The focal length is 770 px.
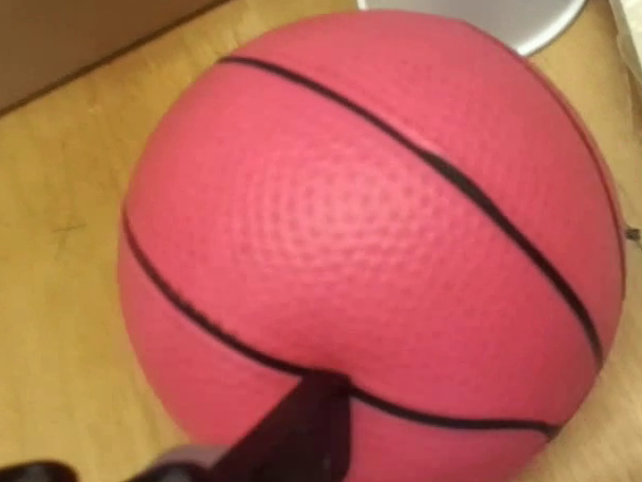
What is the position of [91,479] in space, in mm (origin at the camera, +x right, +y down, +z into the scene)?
(-31, 32, 106)

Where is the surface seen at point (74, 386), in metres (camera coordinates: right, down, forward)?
(-0.085, 0.051, 0.274)

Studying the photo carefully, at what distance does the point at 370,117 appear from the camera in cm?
14.5

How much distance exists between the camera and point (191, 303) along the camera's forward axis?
150 millimetres

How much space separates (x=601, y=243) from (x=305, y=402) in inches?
2.91

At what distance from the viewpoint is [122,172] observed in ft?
1.010

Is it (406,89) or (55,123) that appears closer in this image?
(406,89)

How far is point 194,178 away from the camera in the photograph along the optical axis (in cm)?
15.3

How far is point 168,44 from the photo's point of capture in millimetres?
328

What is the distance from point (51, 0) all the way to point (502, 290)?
230 mm

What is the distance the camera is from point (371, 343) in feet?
0.471

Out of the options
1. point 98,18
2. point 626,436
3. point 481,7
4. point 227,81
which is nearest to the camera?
point 227,81

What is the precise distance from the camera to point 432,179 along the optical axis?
0.141 meters

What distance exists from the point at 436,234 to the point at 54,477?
0.243 feet

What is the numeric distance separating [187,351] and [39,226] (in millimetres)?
179

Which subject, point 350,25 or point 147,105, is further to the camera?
point 147,105

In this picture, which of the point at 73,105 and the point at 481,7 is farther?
the point at 73,105

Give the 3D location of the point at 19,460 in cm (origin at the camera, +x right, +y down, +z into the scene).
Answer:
(-10.1, 7.4, 26.9)

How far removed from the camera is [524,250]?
0.145m

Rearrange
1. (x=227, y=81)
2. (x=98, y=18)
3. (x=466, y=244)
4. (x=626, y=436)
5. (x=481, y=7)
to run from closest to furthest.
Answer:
(x=466, y=244) → (x=227, y=81) → (x=626, y=436) → (x=481, y=7) → (x=98, y=18)

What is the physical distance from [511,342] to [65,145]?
9.13 inches

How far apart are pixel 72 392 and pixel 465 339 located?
0.175m

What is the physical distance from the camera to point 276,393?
14.9 cm
